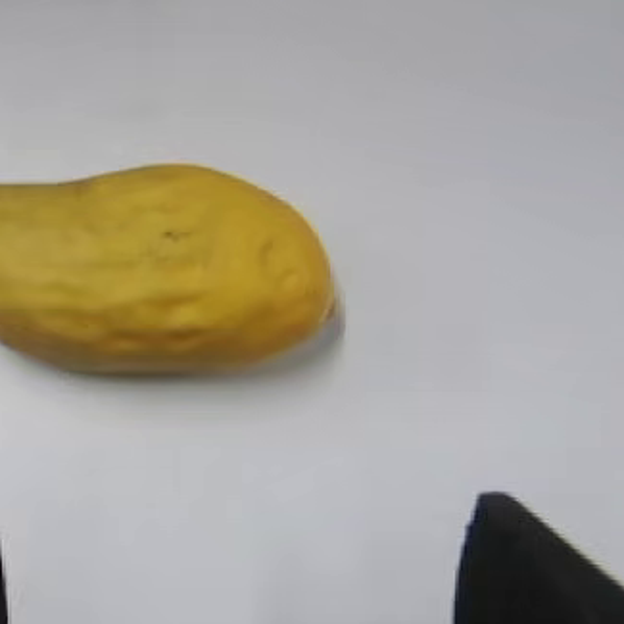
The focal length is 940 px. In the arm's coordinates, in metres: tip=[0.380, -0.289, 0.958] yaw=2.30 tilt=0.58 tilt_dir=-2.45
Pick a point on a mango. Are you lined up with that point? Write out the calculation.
Mango: pixel (137, 265)
Spot straight below the gripper: (213, 546)
Error right in the picture ≈ -0.021 m
Error up in the picture ≈ 0.076 m
Picture right, in the arm's axes = (cos(yaw), sin(yaw)) = (cos(2.30), sin(2.30)) = (-0.666, 0.746)
Picture up, in the arm's axes = (-sin(yaw), cos(yaw)) = (-0.746, -0.666)
Move = error right · picture right + error up · picture up = -0.021 · (-0.666, 0.746) + 0.076 · (-0.746, -0.666) = (-0.043, -0.066) m
New position = tip + move = (0.380, -0.289) + (-0.043, -0.066) = (0.337, -0.355) m
Distance to move = √((-0.043)² + (-0.066)²) = 0.079 m
Lined up (within 0.02 m)? 0.079 ≥ 0.02, so no
